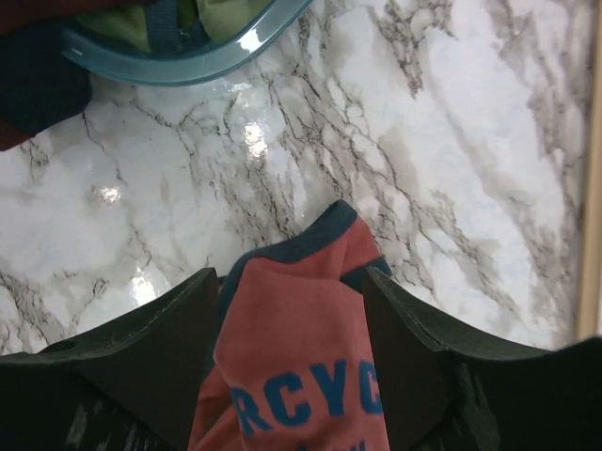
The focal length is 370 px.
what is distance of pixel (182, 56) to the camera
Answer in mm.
roughly 177 millimetres
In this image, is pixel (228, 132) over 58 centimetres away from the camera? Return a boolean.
false
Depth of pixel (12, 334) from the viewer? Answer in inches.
roughly 9.4 inches
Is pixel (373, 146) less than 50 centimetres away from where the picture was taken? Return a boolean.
true
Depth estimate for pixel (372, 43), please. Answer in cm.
roughly 27.1 centimetres
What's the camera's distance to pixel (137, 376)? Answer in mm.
roughly 80 millimetres
